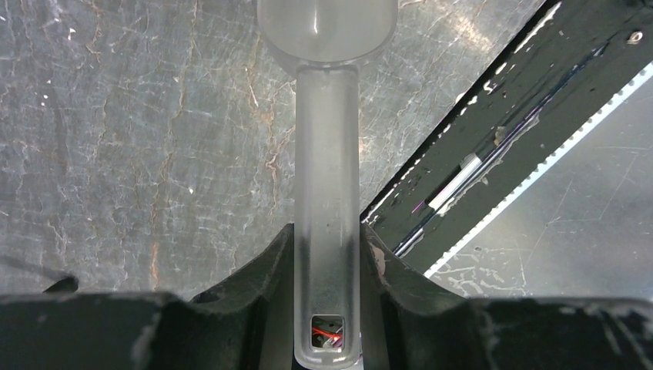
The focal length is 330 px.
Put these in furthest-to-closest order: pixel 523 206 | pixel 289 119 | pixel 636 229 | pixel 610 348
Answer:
pixel 636 229 > pixel 523 206 > pixel 289 119 > pixel 610 348

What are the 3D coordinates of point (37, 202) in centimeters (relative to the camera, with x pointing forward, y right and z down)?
(31.0, -27.6, 1.5)

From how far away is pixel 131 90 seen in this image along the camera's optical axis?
0.875 feet

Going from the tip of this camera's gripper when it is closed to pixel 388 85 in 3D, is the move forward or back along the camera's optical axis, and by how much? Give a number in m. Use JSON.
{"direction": "forward", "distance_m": 0.138}

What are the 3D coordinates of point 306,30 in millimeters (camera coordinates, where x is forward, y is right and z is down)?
(122, -9, -57)

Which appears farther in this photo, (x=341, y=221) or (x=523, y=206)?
(x=523, y=206)

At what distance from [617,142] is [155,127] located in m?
0.45

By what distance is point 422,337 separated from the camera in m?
0.05

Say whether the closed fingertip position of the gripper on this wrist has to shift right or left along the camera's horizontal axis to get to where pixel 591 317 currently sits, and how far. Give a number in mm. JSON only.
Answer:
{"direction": "right", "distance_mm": 28}

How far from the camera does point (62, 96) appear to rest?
0.865 feet

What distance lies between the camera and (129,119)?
27.9cm

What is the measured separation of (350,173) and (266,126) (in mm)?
189

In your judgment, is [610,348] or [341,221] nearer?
[610,348]

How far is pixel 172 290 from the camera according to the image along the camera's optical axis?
38.7cm

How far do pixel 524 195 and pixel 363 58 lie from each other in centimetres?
31.4

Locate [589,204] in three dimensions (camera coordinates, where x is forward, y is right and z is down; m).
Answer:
(0.380, 0.296, 0.021)

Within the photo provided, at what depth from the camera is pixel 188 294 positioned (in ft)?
1.29

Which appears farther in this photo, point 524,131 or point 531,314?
point 524,131

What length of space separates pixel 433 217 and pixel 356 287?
0.27 m

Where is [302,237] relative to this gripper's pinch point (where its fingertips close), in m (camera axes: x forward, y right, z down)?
(-0.029, -0.009, 0.000)

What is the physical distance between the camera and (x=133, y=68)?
259mm

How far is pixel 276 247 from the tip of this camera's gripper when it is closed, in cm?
4.3

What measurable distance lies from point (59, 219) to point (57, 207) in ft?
0.05

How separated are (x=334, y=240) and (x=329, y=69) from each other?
63 mm

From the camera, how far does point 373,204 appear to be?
1.157 ft

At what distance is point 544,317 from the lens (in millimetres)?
33

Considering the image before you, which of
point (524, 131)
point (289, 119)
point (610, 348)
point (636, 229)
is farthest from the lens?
point (636, 229)
